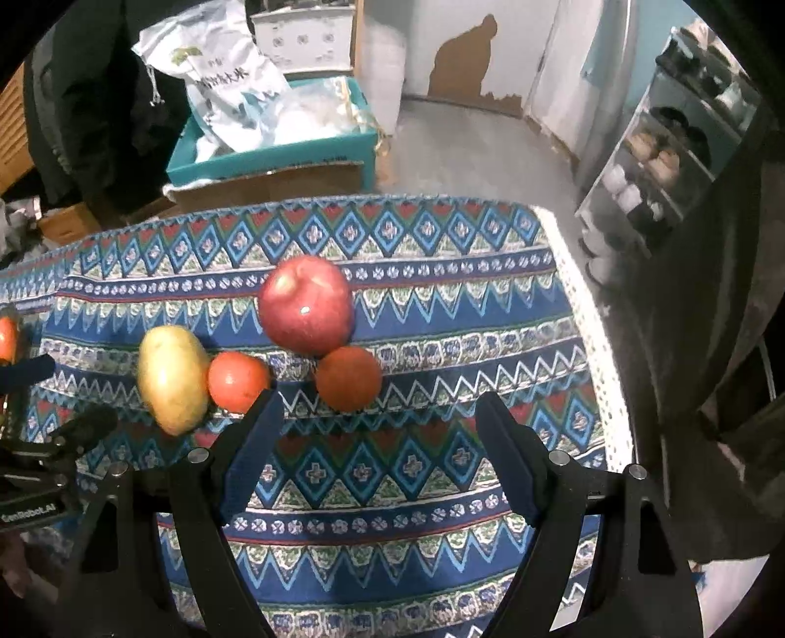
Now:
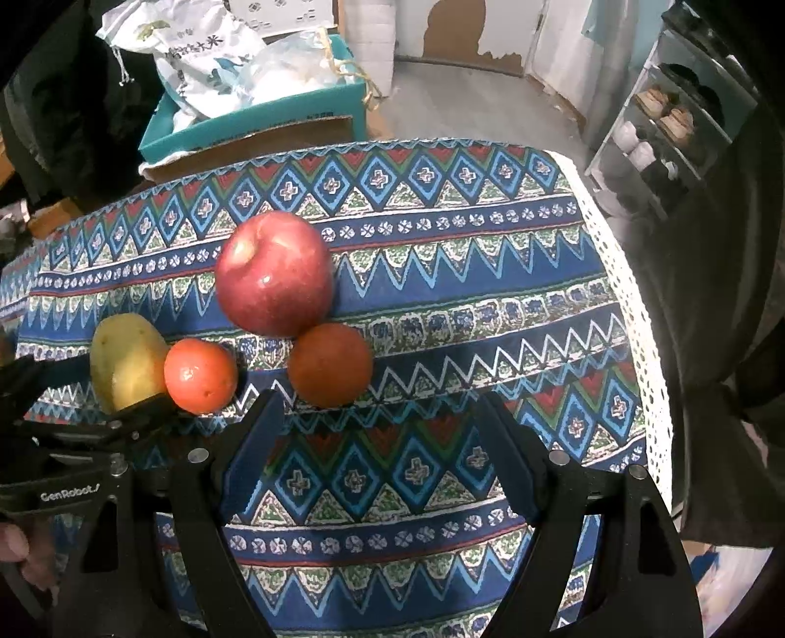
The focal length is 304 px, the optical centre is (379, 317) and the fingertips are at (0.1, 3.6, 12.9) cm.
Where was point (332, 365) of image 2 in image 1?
[352, 378]
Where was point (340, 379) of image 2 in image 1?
[358, 388]
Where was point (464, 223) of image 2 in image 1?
[457, 270]
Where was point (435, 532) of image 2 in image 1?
[426, 517]
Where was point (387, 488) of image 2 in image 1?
[388, 479]
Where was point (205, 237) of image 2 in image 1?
[240, 266]
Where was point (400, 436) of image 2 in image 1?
[399, 437]
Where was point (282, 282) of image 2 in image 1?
[319, 312]
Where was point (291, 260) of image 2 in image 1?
[326, 296]
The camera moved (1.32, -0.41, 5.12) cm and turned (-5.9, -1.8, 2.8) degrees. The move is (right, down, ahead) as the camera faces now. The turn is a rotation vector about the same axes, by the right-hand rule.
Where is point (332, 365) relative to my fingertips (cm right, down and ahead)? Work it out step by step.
Same point in image 1: (352, 378)
Lens distortion: small
With the camera's turn undone = (352, 378) rotated by (5.9, 1.8, -2.8) degrees = (364, 347)
Shift in x = 364 - 332 = 32 px
Pixels from centre = 364 - 379 = -15 px
Depth = (focal length * move right - pixels from centre * move ahead) / shift = (304 * 1.32 - (-15) * 5.12) / 32 = (401.28 - (-76.8)) / 32 = 478.08 / 32 = 14.9 cm
Right of the camera = (x - centre x) * depth / focal length = (332 - 379) * 14.9 / 304 = -2.3 cm
Down from the camera = (y - centre y) * depth / focal length = (365 - 317) * 14.9 / 304 = 2.4 cm
From the fingertips = (right, down, depth) - fingertips = (-2.3, 2.4, 14.9) - (0.1, 3.6, 12.9) = (-2.4, -1.2, 2.0) cm
Between the fingers? no
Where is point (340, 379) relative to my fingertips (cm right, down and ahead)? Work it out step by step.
Same point in image 1: (358, 388)
Lens distortion: small
With the camera's turn undone = (358, 388) rotated by (5.9, 1.8, -2.8) degrees = (371, 356)
Shift in x = 371 - 340 = 31 px
Pixels from centre = 371 - 379 = -8 px
Depth = (focal length * move right - pixels from centre * move ahead) / shift = (304 * 1.32 - (-8) * 5.12) / 31 = (401.28 - (-40.96)) / 31 = 442.24 / 31 = 14.3 cm
Right of the camera = (x - centre x) * depth / focal length = (340 - 379) * 14.3 / 304 = -1.8 cm
Down from the camera = (y - centre y) * depth / focal length = (379 - 317) * 14.3 / 304 = 2.9 cm
From the fingertips = (right, down, depth) - fingertips = (-1.8, 2.9, 14.3) - (0.1, 3.6, 12.9) = (-1.9, -0.7, 1.4) cm
Between the fingers? no
